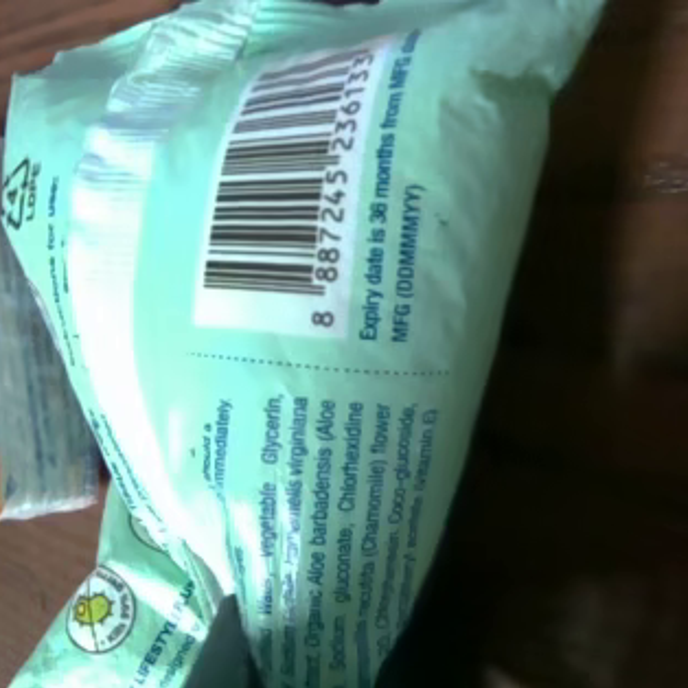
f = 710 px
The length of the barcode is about 3 cm.
